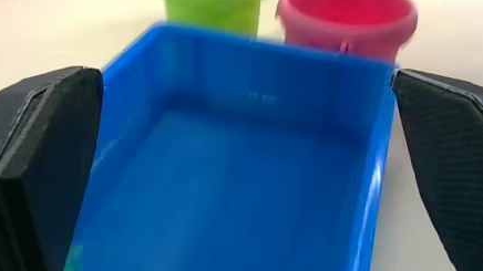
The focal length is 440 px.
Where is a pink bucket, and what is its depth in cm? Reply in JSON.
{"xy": [351, 16], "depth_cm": 40.1}
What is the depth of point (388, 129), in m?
0.241
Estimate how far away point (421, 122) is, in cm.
8.7
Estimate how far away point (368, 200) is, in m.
0.206
